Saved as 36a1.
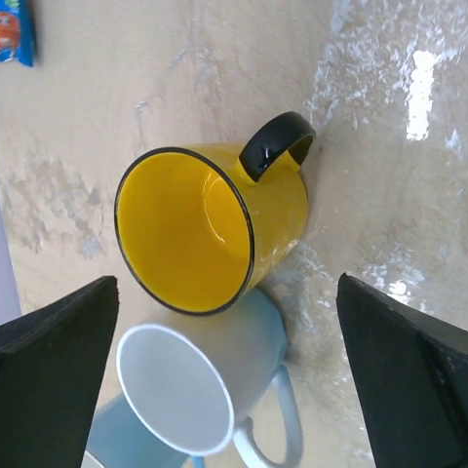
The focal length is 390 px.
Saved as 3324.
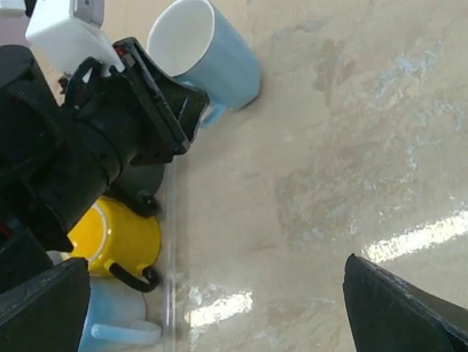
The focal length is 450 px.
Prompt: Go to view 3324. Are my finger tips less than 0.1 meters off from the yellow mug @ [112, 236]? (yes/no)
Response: No

